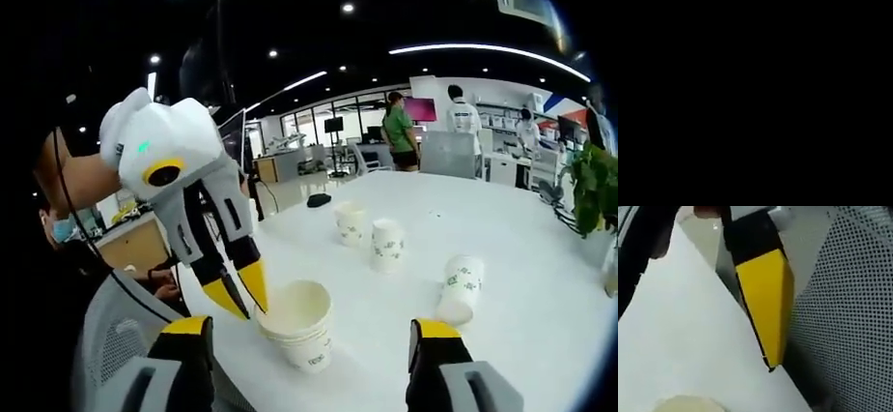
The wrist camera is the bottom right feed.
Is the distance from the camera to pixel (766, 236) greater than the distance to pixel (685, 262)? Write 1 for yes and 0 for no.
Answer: 0
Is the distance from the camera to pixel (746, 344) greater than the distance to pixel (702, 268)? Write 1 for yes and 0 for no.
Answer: 0
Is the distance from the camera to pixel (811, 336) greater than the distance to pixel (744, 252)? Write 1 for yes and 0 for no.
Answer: 1
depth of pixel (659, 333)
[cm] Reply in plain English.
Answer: Pixel (659, 333) sits about 27.8 centimeters away.
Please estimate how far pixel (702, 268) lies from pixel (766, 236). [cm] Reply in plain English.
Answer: About 25.8 centimeters.
